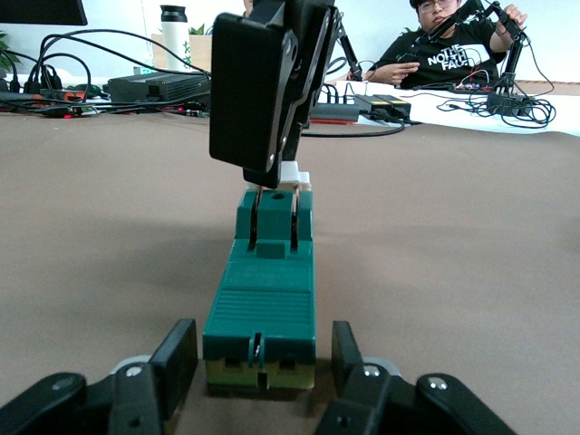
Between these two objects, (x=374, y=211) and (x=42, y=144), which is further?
(x=42, y=144)

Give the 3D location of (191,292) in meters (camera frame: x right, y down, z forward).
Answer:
(-0.057, 0.040, 0.197)

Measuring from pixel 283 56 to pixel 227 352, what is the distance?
121mm

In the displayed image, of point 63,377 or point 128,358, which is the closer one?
point 63,377

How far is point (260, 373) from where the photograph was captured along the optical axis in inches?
5.51

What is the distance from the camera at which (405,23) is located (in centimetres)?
202.9

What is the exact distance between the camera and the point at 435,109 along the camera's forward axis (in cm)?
79.9

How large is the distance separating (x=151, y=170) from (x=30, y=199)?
112 millimetres

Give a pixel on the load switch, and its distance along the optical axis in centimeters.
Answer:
(263, 308), 14.4 centimeters

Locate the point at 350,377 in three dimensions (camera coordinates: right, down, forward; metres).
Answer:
(0.018, 0.050, 0.112)

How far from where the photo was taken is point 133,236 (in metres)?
0.250

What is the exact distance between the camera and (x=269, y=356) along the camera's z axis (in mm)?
133

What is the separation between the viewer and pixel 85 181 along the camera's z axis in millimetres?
343

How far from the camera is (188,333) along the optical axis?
0.143 metres

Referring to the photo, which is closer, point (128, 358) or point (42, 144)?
point (128, 358)

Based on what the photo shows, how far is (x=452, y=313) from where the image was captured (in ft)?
0.613

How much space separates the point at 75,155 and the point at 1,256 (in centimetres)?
22.9

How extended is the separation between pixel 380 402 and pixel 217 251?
16.1 centimetres
